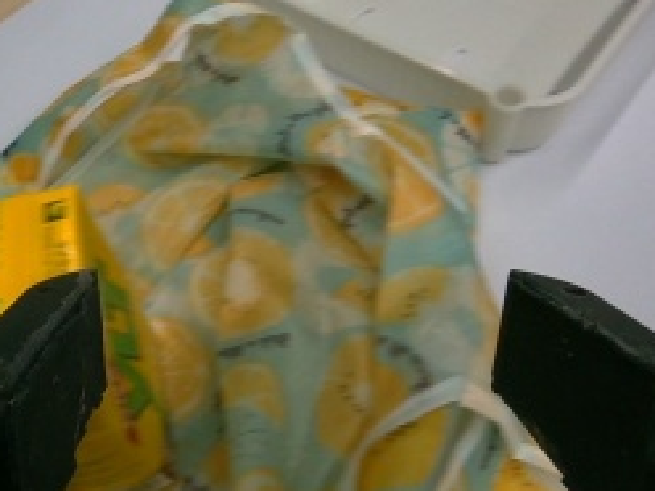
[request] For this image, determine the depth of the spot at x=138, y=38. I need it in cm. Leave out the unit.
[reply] 35.1
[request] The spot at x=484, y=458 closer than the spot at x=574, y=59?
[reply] Yes.
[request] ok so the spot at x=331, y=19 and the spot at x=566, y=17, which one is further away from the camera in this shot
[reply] spot at x=566, y=17
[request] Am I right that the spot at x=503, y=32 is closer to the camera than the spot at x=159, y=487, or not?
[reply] No.
